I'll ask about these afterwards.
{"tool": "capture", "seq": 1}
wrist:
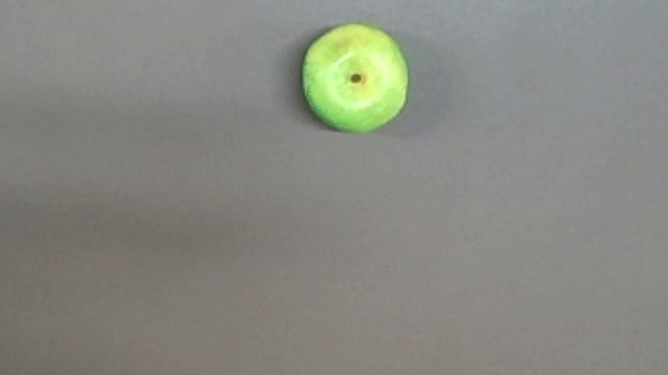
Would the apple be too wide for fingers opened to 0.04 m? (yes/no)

yes

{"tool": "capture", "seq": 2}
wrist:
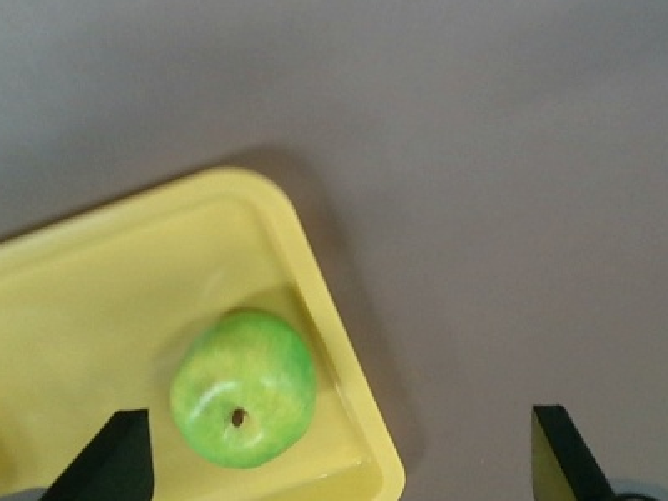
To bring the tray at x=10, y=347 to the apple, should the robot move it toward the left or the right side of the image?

right

